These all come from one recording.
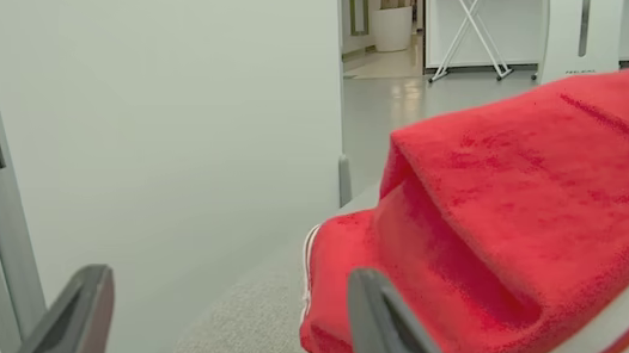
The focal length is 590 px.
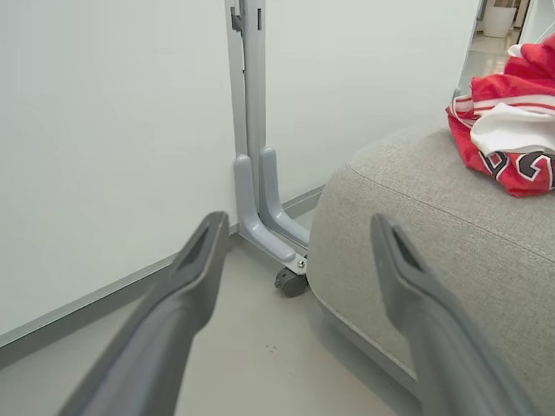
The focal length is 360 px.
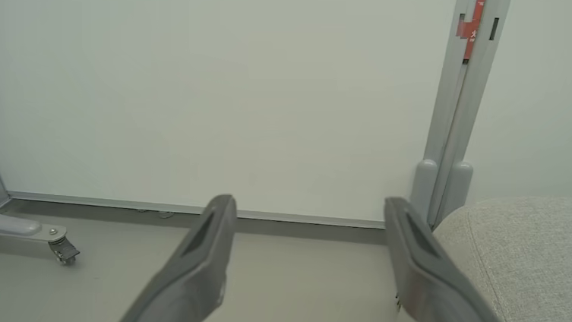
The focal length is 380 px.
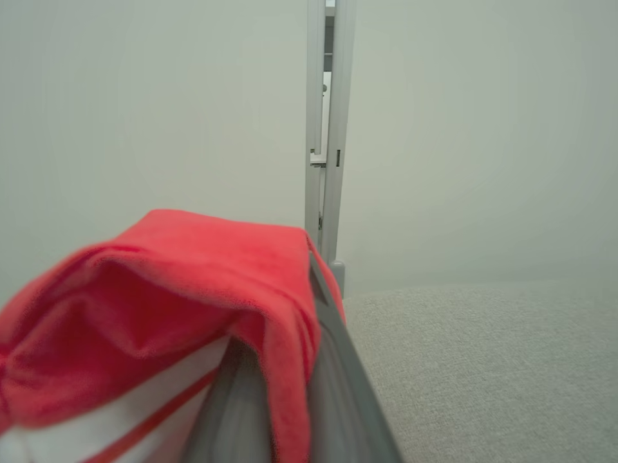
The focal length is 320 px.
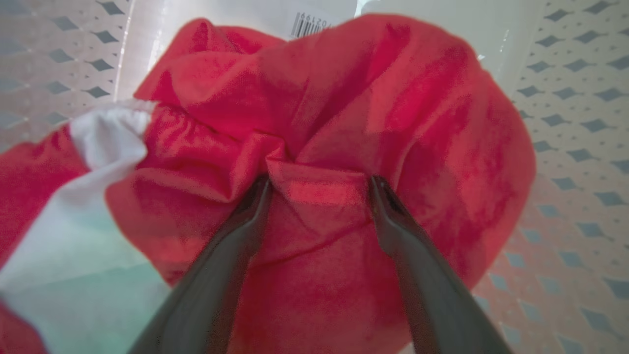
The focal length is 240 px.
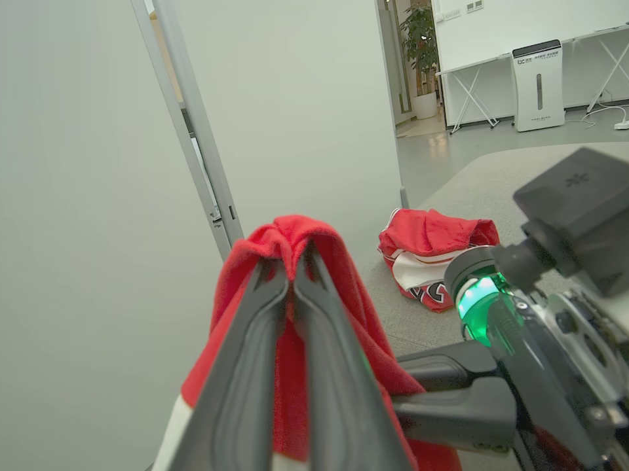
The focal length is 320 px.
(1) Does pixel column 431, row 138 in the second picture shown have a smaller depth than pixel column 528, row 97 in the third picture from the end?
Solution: Yes
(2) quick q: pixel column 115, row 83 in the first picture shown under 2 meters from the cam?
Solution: Yes
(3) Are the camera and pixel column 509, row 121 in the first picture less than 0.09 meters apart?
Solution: No
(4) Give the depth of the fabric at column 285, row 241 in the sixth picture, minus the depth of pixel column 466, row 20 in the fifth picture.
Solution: -0.040 meters
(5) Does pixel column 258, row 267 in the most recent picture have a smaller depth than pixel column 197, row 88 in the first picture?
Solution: Yes
